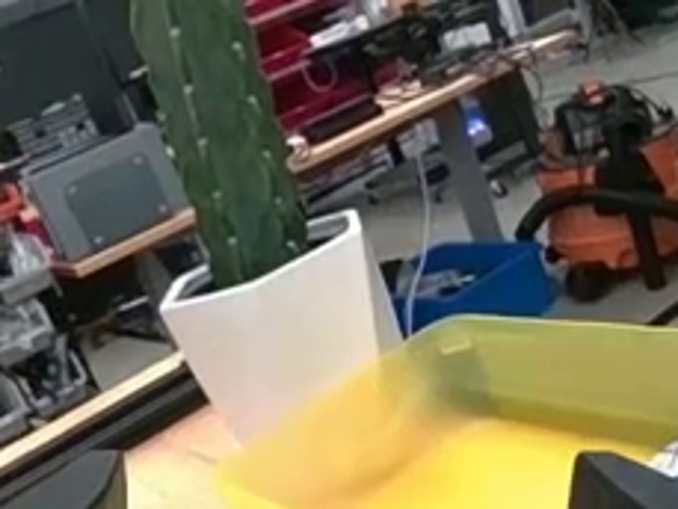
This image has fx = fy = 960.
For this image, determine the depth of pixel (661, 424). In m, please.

0.477

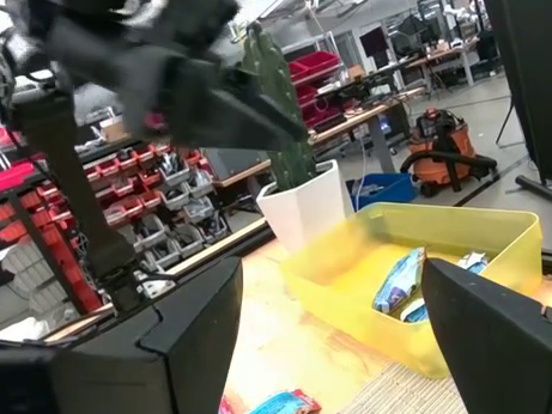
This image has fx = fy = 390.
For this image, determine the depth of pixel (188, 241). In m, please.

2.415

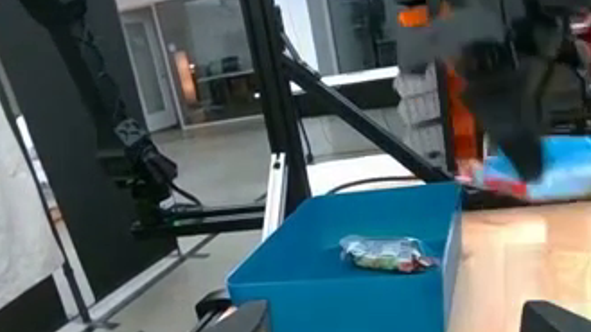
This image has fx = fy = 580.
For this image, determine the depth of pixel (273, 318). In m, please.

0.482

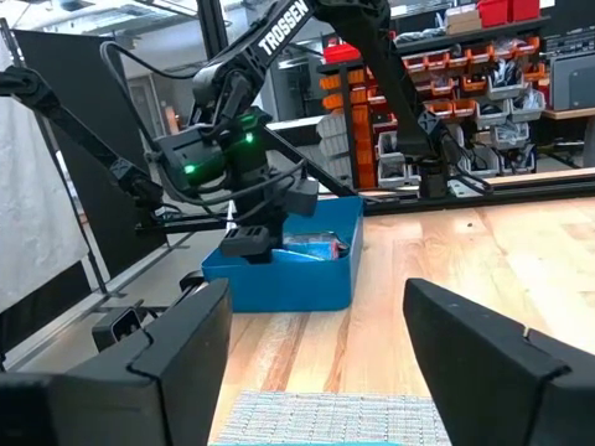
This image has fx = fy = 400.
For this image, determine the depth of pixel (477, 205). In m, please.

0.722

